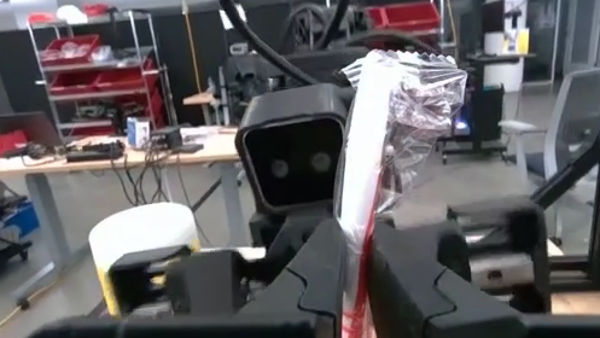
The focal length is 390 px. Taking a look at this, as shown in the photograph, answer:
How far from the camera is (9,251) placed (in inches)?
105.77

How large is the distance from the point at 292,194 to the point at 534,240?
0.339 ft

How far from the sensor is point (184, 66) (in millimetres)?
4612

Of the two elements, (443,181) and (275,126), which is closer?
(275,126)

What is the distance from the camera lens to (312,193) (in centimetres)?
18.0

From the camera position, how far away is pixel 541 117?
3651 mm

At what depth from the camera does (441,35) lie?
3.857 metres

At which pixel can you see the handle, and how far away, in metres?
(355, 243), 0.097 metres

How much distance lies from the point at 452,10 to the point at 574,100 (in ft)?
7.602

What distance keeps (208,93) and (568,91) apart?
3.430 m

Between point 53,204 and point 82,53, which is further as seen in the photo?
point 82,53

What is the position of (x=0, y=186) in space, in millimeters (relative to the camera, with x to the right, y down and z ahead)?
(-2002, 118, 2696)

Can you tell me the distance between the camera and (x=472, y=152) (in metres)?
3.752

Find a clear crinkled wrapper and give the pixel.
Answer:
(388,111)

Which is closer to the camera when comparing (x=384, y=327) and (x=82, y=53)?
(x=384, y=327)

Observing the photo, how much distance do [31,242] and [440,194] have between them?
3.014m

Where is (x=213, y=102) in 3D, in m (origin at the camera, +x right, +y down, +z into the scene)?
(-0.845, -0.654, 3.879)

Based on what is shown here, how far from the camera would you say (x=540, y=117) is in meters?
3.655

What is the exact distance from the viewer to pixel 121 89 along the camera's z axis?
448.4 cm
